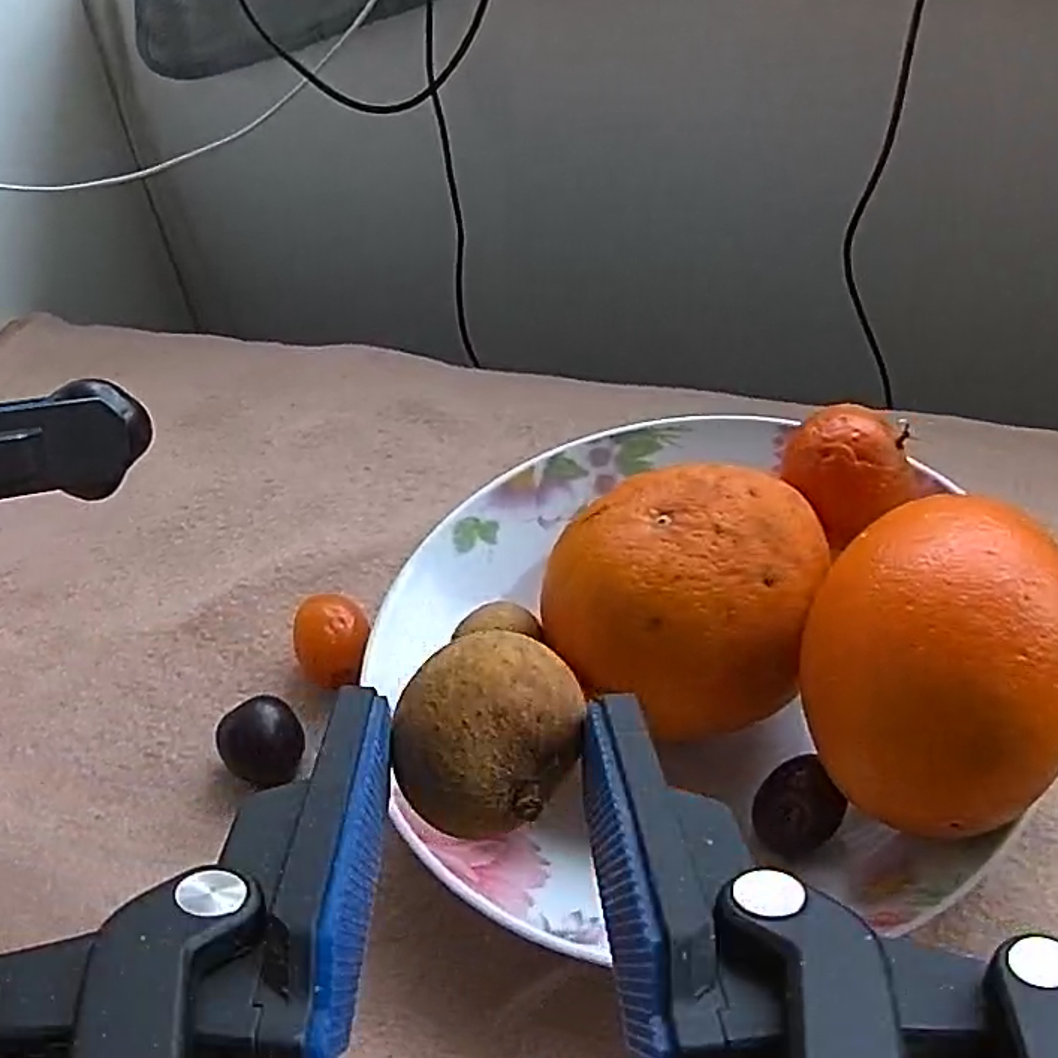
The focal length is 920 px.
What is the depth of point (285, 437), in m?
0.377
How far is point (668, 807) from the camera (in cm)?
9.1
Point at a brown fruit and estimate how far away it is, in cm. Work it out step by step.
Pixel: (487, 732)
Opposite edges: (414, 810), (558, 656)
Size in pixels = √((558 - 414)² + (810 - 656)²) = 211 px
Physical size ≈ 2.9 cm
Depth = focal length × physical size / size in pixels = 920 × 2.9 / 211 = 12.6 cm
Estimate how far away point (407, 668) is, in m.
0.240
